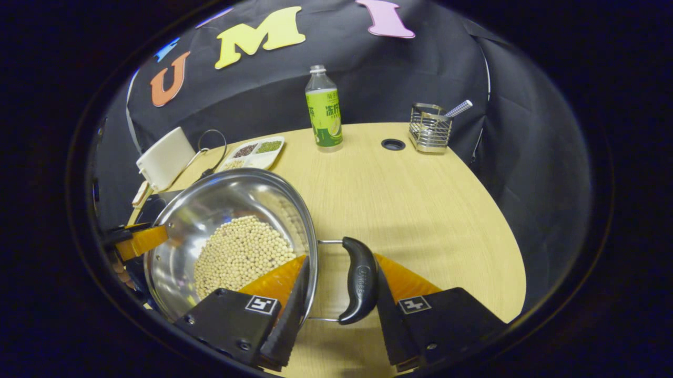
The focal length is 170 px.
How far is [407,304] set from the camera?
0.06 metres

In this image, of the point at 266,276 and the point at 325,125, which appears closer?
the point at 266,276

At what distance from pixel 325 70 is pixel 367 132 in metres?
0.22

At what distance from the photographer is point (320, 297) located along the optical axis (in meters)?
0.15

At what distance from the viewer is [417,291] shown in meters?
0.08

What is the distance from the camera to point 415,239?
188mm

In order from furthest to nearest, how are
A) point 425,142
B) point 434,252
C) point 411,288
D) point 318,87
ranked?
point 425,142 > point 318,87 > point 434,252 > point 411,288

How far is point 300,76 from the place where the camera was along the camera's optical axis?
43.4cm

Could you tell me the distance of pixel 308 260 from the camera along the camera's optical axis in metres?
0.12

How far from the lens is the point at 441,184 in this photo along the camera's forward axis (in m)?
0.25

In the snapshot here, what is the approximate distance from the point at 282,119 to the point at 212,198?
18.62 inches

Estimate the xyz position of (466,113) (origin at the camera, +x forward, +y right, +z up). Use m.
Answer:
(0.476, 0.550, 0.386)

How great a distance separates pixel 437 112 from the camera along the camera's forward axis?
30.4cm

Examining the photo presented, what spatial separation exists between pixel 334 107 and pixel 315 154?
0.413 ft

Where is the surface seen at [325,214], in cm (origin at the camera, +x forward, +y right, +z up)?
(23.6, -1.6, -3.4)

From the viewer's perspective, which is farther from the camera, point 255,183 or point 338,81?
point 338,81

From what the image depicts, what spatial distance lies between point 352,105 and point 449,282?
62.6 cm

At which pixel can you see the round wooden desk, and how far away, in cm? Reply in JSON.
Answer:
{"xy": [420, 194], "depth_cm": 24.1}
